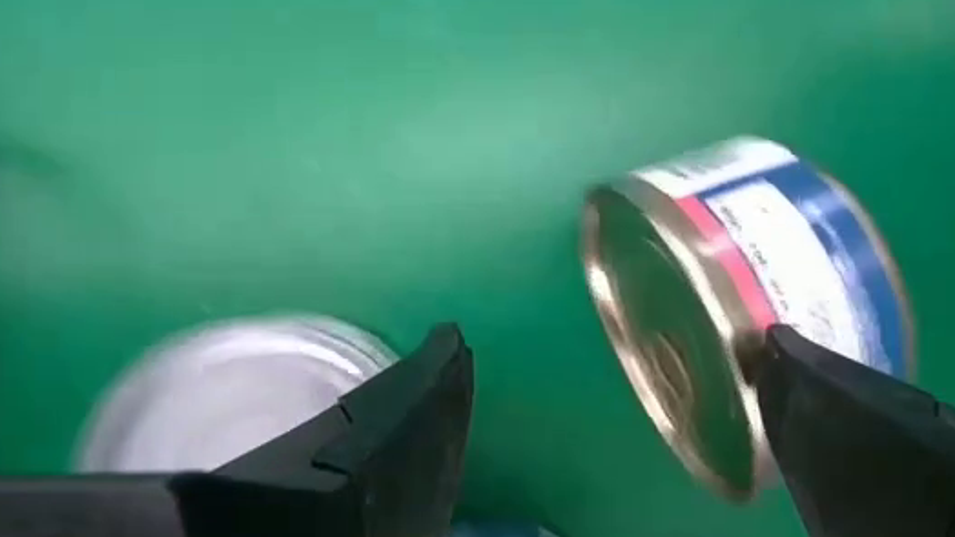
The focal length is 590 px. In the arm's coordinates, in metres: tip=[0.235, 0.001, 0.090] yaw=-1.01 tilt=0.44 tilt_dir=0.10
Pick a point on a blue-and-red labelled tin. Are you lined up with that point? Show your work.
Blue-and-red labelled tin: pixel (744, 332)
Going straight down, the gripper lands at: (534, 324)
Error right in the image: about 0.023 m
Error up in the image: about 0.006 m
Image right, in the arm's axes = (cos(yaw), sin(yaw)) = (cos(-1.01), sin(-1.01)) = (0.532, -0.847)
Image up, in the arm's axes = (-sin(yaw), cos(yaw)) = (0.847, 0.532)
Move = error right * image right + error up * image up = 0.023 * (0.532, -0.847) + 0.006 * (0.847, 0.532) = (0.017, -0.016) m
Goal = tip + move = (0.235, 0.001) + (0.017, -0.016) = (0.252, -0.015) m
Distance to move = sqrt(0.017^2 + (-0.016)^2) = 0.023 m
Lined up (within 0.02 m)? 0.023 >= 0.02, so no
